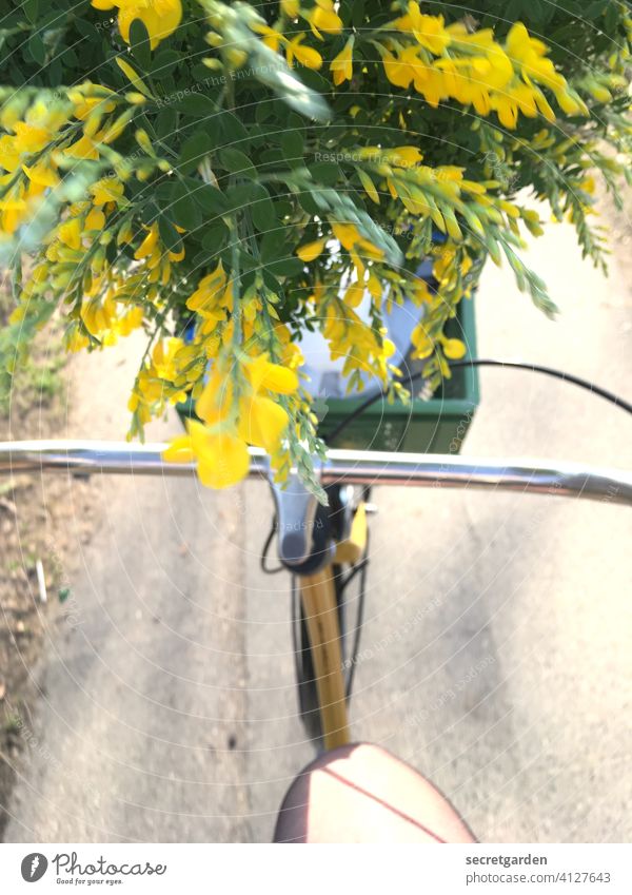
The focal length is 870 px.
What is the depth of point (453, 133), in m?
0.622
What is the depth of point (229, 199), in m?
0.542
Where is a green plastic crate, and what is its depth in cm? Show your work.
Pixel: (413, 416)
Opposite edges: (183, 419), (476, 389)
Size in the image = √((476 − 183)² + (419 − 389)²) = 295 px
True size ≈ 32.0 cm
Depth = focal length × true size / size in the image = 870 × 32.0 / 295 = 94.4 cm
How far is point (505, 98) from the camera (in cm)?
53.8
